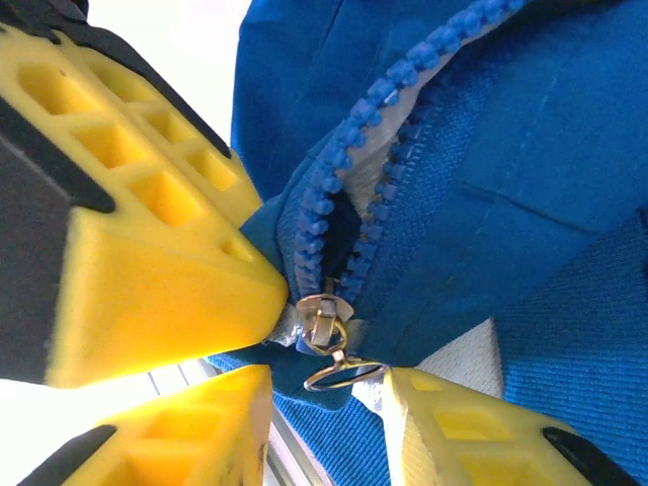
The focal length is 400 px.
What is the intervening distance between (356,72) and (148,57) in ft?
0.75

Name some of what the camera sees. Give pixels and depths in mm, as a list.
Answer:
- metal slider (322, 322): 78 mm

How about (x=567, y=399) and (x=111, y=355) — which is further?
(x=567, y=399)

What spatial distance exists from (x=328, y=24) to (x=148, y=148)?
0.12m

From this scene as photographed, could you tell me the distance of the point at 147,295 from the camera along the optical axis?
6.3 cm

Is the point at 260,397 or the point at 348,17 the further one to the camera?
the point at 348,17

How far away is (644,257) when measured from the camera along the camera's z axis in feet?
0.37

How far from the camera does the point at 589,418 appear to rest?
11.4 cm

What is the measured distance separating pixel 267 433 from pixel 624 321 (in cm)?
10.3

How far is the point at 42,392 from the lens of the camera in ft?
1.21

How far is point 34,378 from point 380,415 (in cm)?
12.3

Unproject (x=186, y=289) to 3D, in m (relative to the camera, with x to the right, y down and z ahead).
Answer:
(-0.022, 0.008, 0.066)

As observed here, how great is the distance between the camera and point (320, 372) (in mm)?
99

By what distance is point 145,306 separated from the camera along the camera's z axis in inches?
2.51

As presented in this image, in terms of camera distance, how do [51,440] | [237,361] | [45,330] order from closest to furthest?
[45,330], [237,361], [51,440]

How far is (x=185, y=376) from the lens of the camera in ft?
0.80

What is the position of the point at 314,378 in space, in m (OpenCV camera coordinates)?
(-0.002, 0.033, 0.098)

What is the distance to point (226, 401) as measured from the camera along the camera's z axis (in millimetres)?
73
